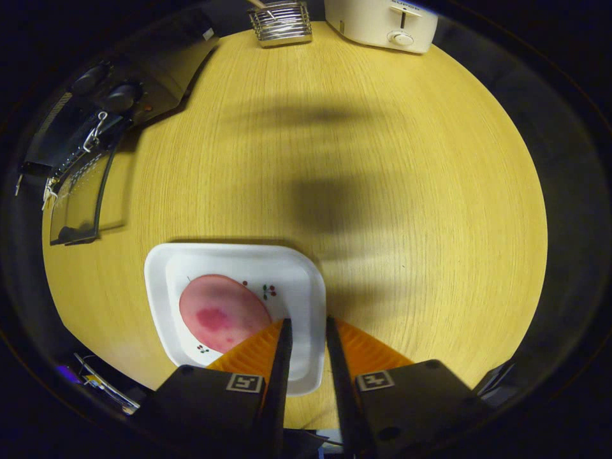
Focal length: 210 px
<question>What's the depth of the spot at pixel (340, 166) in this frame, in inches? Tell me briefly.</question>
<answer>Roughly 6.2 inches.</answer>
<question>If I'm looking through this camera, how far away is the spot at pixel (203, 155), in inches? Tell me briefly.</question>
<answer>Roughly 6.7 inches from the viewpoint.</answer>
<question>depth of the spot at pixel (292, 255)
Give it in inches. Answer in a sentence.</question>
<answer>The camera is 5.5 inches from the spot at pixel (292, 255).</answer>
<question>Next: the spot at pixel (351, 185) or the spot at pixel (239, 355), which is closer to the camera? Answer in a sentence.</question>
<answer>Pretty sure it's the spot at pixel (239, 355).</answer>
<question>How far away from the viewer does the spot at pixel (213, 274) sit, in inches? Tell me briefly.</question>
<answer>Estimated at 6.1 inches.</answer>
